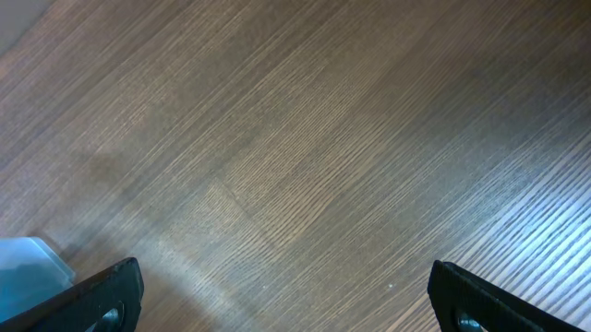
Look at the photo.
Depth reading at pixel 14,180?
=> Approx. 33.3 centimeters.
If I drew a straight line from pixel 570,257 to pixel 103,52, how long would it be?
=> Approx. 51.8 centimeters.
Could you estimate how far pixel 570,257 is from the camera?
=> Approx. 27.1 centimeters.
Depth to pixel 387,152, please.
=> Approx. 29.6 centimeters.
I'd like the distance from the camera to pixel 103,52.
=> Approx. 33.8 centimeters.
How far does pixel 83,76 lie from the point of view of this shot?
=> Approx. 33.7 centimeters.
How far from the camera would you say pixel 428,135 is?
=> Approx. 29.4 centimeters.
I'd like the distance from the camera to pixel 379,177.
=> Approx. 29.4 centimeters.
